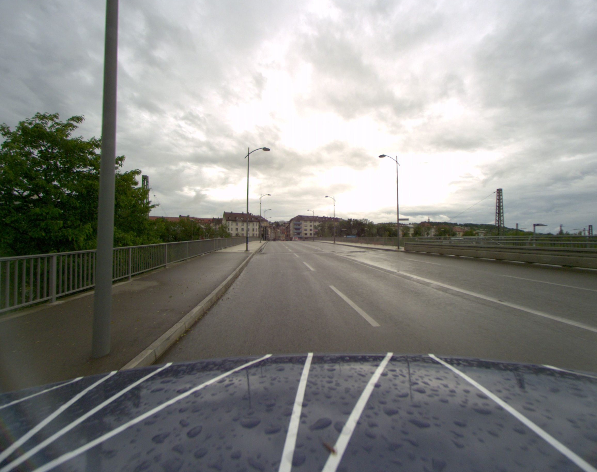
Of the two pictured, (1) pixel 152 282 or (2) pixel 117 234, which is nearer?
(1) pixel 152 282

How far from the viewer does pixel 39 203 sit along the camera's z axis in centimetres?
689

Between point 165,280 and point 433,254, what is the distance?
15.8 meters

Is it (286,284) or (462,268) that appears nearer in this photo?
(286,284)

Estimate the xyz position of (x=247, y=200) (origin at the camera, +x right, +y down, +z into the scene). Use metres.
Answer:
(-4.10, -2.92, 19.53)

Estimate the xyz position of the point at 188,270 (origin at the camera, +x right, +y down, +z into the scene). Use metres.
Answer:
(-4.57, 1.44, 10.09)

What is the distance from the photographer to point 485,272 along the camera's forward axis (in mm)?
8931

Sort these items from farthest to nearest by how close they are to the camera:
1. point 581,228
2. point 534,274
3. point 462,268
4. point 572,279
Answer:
point 581,228 → point 462,268 → point 534,274 → point 572,279

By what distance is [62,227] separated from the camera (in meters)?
6.34

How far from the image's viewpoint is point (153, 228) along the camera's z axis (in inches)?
645

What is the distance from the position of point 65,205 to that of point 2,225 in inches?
43.9

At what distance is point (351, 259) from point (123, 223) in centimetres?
1440

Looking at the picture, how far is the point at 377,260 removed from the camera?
13.6 m

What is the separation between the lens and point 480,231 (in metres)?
31.2

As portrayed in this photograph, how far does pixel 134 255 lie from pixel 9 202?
2.87 meters

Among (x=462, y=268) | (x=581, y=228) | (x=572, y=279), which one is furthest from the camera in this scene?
(x=581, y=228)

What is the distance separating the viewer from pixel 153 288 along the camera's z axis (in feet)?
22.9

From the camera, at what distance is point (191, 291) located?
664 centimetres

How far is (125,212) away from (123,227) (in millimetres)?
8071

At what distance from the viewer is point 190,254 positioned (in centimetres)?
1299

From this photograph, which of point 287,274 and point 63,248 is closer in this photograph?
point 63,248

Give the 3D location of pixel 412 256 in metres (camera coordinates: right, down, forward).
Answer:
(7.75, 1.40, 15.46)

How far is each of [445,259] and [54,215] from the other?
55.7 feet
